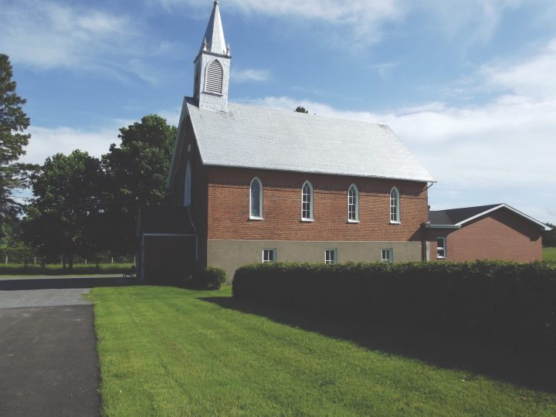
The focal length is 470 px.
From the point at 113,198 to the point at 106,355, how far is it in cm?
3649

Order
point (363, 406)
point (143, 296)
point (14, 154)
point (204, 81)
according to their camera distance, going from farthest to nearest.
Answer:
point (14, 154)
point (204, 81)
point (143, 296)
point (363, 406)

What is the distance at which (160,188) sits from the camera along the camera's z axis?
4406 centimetres

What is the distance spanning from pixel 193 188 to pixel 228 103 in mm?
6315

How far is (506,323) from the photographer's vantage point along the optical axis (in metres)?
8.85

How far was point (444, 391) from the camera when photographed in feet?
22.3

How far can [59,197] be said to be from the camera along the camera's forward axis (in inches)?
1741

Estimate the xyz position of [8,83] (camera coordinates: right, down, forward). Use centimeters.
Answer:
(-2496, -1157, 4372)

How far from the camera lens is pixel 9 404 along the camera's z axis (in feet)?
22.1

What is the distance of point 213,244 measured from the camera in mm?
26016

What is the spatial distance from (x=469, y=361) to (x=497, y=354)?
61cm

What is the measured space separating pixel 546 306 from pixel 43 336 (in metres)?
11.3

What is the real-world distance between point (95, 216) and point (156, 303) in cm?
2855

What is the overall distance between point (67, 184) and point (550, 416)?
150 feet

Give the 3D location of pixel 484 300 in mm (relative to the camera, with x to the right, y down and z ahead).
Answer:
(4111, 1837, 9383)

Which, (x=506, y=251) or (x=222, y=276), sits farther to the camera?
(x=506, y=251)

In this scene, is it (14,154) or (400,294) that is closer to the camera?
(400,294)

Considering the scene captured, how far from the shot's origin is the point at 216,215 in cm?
2617

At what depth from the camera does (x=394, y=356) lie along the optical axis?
28.9 feet

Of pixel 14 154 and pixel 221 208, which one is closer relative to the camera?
pixel 221 208

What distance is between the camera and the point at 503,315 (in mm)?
8922

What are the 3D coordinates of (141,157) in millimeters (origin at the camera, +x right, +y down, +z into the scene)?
(-12495, -4708, 43219)

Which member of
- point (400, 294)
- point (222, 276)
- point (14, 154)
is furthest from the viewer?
point (14, 154)
